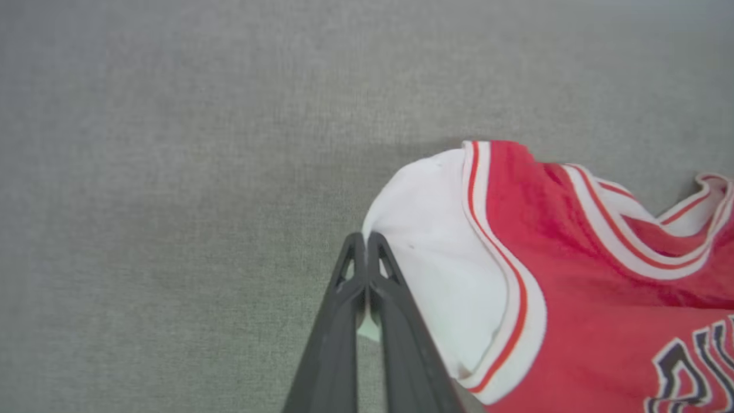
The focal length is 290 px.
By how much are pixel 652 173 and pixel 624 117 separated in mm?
53

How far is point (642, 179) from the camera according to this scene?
8.91 inches

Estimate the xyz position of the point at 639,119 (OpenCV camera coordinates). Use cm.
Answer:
(23.4, -7.5, 23.5)

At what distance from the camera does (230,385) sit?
0.166 meters

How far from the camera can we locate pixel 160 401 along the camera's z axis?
16.1cm

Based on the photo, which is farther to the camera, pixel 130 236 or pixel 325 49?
pixel 325 49

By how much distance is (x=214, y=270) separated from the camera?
0.175 meters

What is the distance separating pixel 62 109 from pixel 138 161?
2.05 inches

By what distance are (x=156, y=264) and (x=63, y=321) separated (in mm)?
62

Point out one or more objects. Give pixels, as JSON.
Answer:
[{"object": "sleeve", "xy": [427, 253]}]

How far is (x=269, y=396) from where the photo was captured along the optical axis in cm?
16.8

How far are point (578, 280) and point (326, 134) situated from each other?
190 millimetres

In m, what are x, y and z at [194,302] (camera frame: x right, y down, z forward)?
(-0.102, 0.057, 0.171)

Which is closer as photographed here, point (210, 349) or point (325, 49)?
point (210, 349)

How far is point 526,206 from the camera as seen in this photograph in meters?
0.176

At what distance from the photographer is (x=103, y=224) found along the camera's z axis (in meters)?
0.168

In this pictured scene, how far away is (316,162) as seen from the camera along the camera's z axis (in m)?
0.196
